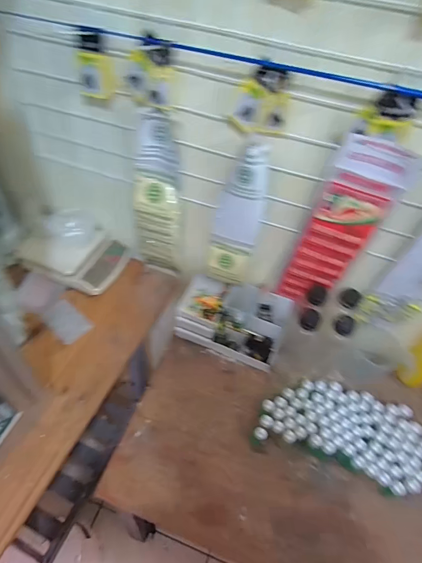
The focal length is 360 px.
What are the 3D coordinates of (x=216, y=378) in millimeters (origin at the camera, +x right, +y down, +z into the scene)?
(11, 214, 790)

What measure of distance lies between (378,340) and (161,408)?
1.590 ft

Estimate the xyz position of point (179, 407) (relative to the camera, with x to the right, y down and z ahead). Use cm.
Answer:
(-6.7, 26.3, 73.8)

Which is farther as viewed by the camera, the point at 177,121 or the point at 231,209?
the point at 231,209

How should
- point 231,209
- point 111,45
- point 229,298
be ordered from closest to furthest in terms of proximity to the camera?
1. point 111,45
2. point 231,209
3. point 229,298

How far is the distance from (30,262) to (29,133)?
26.5cm

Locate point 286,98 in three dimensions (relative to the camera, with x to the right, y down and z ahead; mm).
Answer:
(107, -262, 516)

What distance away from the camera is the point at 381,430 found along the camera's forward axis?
700mm

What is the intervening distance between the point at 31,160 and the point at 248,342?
615 mm

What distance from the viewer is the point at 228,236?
720 millimetres

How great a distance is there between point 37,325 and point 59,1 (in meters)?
0.546

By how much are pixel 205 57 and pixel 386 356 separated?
0.682 meters

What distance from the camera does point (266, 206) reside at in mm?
659

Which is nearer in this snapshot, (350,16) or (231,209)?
(350,16)

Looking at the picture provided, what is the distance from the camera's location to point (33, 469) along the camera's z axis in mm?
539

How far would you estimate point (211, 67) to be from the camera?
1.704 feet

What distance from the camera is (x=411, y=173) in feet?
1.719

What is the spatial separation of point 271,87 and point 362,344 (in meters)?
0.564

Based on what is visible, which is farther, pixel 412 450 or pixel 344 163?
pixel 412 450

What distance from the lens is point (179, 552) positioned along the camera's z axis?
116.7 cm

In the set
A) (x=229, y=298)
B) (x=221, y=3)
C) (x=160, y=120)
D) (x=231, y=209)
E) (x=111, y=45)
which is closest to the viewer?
(x=221, y=3)

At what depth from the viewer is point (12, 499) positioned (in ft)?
1.668

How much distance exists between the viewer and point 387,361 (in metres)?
0.793
